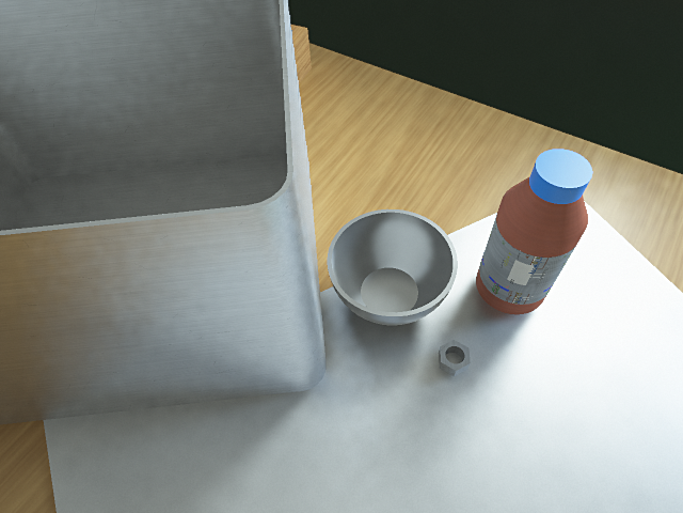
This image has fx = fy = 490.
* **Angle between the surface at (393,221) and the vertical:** 11 deg
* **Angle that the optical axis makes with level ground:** 55 deg
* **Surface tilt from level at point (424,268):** 55 deg
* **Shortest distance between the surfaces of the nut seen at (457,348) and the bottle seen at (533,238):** 43 millimeters
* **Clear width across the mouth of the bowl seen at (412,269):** 81 millimeters
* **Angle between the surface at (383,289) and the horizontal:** 0 deg
